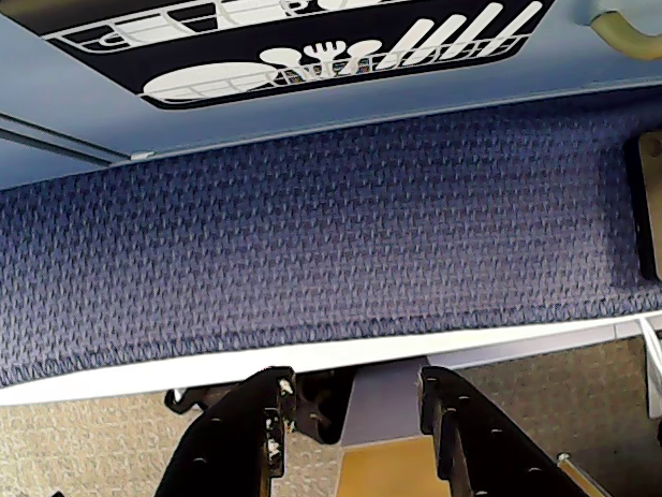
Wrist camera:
What distance is the dishwasher door panel seen at [289, 43] from the camera at (mm)? Write 'None' for anything that's not in the picture.
211 mm
Next, the distance between point [78, 264] and point [23, 134]. (in mm)
103 mm
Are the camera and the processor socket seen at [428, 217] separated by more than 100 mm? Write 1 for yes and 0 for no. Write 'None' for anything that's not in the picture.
None
camera to point [43, 352] distance pls
(in mm)
357 mm
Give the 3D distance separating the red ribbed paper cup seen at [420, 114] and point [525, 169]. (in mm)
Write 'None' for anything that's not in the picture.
None
